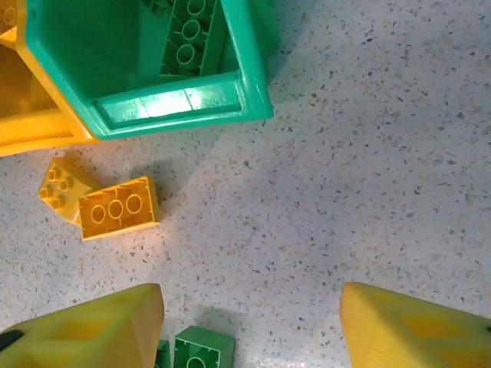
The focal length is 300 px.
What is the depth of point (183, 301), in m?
0.205
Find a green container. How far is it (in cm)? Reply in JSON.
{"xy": [142, 67], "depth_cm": 22.4}
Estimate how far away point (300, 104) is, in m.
0.185
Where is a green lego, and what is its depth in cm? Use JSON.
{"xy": [200, 348], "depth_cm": 18.4}
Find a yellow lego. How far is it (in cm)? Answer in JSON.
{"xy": [123, 207], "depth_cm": 20.3}
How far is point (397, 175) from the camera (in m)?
0.163
